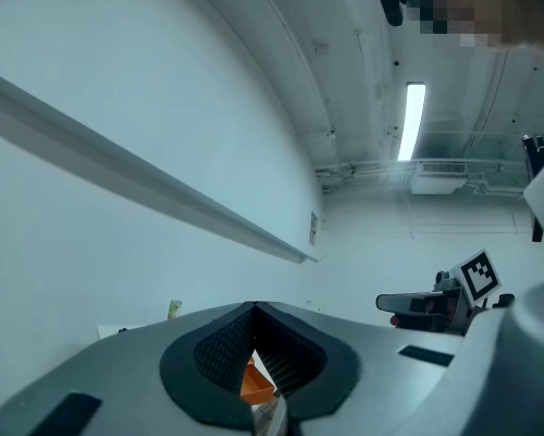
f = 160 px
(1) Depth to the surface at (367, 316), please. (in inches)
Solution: 93.2in
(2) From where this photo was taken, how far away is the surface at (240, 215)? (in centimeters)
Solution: 112.3cm
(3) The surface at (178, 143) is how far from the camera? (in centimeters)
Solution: 70.2cm
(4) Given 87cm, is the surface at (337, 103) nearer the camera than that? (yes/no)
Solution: No
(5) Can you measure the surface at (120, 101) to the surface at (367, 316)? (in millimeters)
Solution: 3664mm
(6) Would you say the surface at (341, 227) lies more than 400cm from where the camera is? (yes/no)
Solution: No
